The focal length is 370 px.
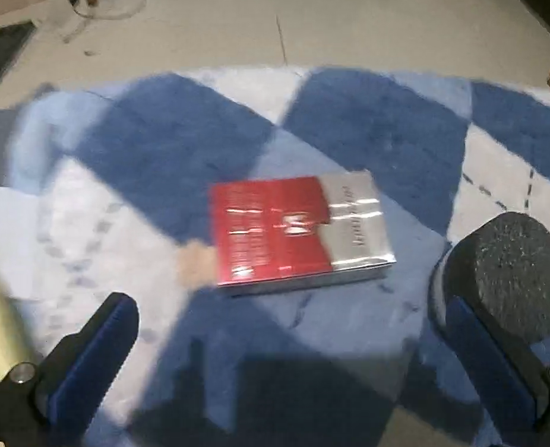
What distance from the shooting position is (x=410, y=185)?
215 mm

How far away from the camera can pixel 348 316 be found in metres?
0.183

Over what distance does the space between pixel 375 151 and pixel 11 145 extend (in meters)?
0.264

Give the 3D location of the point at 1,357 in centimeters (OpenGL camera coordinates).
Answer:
(-12.9, -6.6, -13.0)

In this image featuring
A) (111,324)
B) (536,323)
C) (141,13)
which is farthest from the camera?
(141,13)

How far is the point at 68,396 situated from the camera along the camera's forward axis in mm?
67

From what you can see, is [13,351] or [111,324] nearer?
[111,324]

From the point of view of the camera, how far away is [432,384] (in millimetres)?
168

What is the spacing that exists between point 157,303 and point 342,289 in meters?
0.096

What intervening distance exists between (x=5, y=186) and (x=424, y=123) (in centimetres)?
29.8

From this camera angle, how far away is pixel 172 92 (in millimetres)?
239

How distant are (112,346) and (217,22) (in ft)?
3.801

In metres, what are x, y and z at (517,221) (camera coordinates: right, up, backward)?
(0.119, -0.001, -0.154)

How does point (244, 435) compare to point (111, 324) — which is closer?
point (111, 324)

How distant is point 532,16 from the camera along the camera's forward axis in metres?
1.313

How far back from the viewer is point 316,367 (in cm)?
17.2

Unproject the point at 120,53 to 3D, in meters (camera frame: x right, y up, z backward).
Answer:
(-0.465, 0.497, -0.943)

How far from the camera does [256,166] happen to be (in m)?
0.217

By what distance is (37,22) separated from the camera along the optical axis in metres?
1.017

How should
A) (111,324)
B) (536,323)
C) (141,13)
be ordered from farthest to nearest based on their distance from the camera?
(141,13) > (536,323) > (111,324)

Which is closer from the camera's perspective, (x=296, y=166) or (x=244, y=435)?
(x=244, y=435)

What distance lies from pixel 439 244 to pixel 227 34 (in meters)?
1.021

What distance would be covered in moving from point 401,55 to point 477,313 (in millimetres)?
1117
